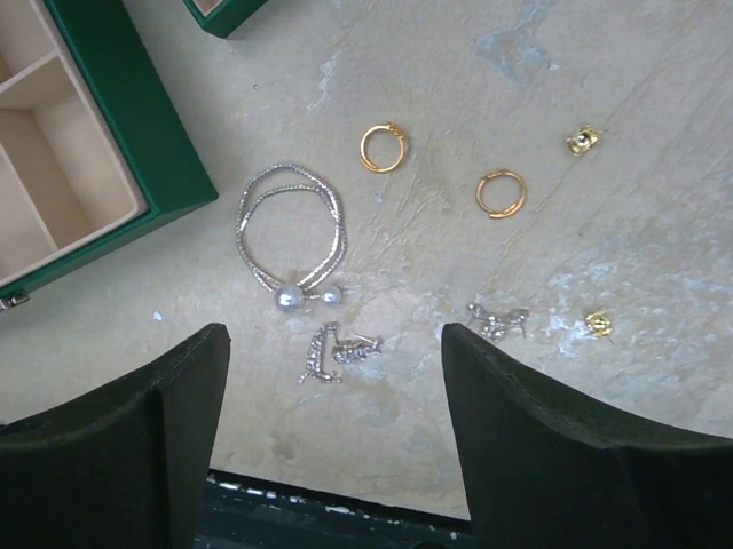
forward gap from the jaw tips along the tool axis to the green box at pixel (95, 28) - 0.134 metres
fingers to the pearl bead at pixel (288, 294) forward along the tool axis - 0.073 metres
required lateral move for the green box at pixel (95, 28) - left
